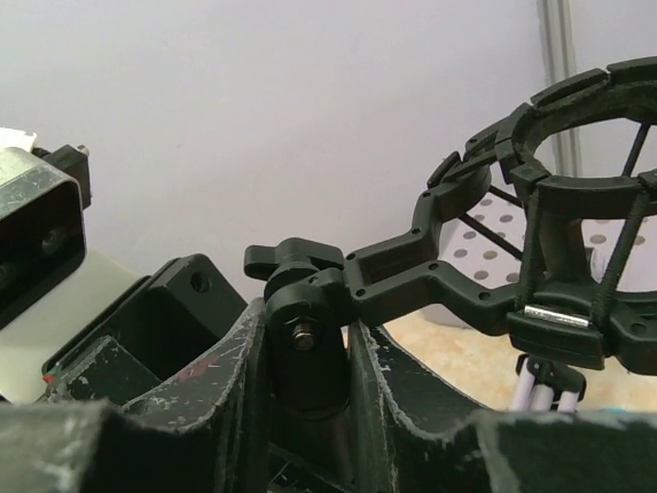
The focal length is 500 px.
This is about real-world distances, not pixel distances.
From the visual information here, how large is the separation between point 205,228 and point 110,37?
249mm

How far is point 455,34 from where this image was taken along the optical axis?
2.301 feet

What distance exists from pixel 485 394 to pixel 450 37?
0.486 metres

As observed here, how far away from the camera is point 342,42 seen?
2.100 ft

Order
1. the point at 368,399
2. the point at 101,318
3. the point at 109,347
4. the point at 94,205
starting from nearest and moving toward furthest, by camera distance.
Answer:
1. the point at 368,399
2. the point at 109,347
3. the point at 101,318
4. the point at 94,205

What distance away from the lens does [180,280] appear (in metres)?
0.169

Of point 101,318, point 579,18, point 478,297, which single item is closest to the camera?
point 478,297

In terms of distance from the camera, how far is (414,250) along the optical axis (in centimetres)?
12.1

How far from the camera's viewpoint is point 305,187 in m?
0.693

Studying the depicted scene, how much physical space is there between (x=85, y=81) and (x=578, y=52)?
69.4 cm

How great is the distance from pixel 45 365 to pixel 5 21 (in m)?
0.488

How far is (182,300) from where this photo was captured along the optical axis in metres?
0.167

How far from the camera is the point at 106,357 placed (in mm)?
145

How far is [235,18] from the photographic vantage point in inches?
22.77

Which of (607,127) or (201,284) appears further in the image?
(607,127)

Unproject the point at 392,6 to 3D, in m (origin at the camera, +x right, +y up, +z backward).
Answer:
(0.085, 0.318, -0.650)

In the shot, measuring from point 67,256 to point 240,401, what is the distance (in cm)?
10.9

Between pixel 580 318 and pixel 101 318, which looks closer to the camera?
pixel 580 318

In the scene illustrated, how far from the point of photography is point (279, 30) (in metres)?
0.603

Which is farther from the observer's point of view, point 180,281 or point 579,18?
point 579,18

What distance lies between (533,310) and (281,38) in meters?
0.587

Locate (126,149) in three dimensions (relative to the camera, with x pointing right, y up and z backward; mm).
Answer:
(-238, 114, -580)

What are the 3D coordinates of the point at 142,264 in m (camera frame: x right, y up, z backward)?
(-0.239, -0.023, -0.637)
